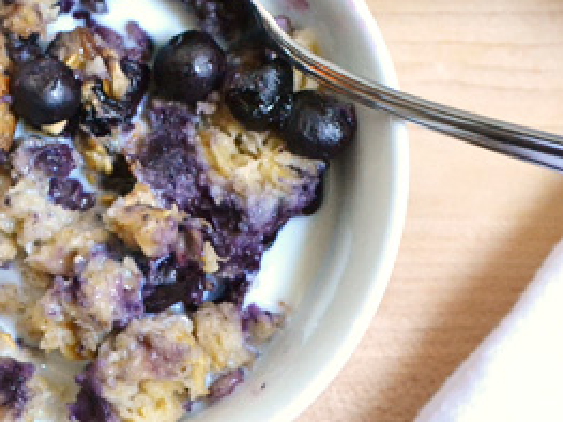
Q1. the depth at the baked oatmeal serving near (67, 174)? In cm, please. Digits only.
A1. 34.1

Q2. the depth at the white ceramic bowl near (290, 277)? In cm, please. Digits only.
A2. 35.1

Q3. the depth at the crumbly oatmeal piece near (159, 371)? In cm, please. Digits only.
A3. 33.0

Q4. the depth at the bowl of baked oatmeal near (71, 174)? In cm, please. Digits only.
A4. 34.5

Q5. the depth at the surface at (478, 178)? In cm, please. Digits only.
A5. 36.5

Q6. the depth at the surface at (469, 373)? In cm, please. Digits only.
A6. 35.6

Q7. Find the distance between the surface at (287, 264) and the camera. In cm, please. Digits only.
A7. 35.1

